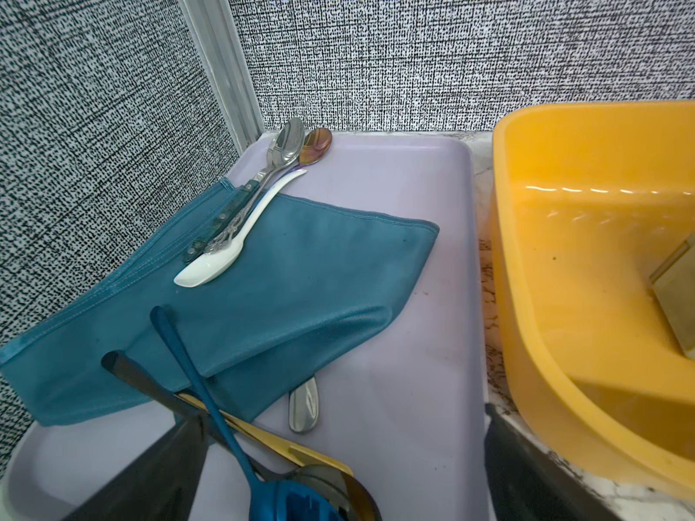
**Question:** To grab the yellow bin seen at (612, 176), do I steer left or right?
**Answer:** right

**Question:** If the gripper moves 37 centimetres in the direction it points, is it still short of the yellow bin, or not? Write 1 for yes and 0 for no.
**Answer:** 0

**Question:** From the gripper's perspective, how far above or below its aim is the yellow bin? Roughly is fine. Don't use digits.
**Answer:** up: four centimetres

